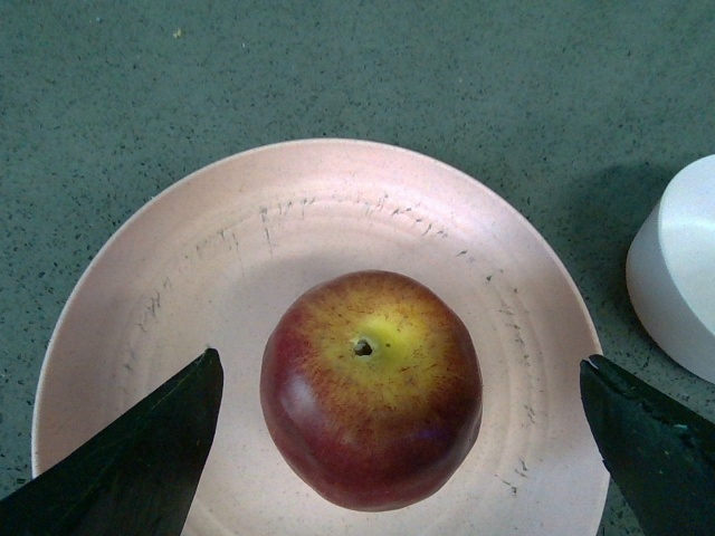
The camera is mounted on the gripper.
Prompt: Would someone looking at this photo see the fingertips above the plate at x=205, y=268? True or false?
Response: False.

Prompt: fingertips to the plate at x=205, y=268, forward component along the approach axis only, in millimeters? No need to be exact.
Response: Looking down the gripper's axis, the fingertips are behind the plate by 113 mm.

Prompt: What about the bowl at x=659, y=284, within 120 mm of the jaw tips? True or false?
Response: False.

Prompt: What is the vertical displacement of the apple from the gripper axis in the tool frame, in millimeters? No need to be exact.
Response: To line the gripper up with the apple in its own frame, it must move 20 mm down.

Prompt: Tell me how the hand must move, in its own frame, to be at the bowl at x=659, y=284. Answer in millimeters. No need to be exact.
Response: The TCP reaches the bowl at x=659, y=284 after a tool-frame translation of 125 mm right, 32 mm down and 89 mm forward.

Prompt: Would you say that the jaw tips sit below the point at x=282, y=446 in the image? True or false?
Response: False.

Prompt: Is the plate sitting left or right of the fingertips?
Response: With respect to the fingers, the plate is located on the left.

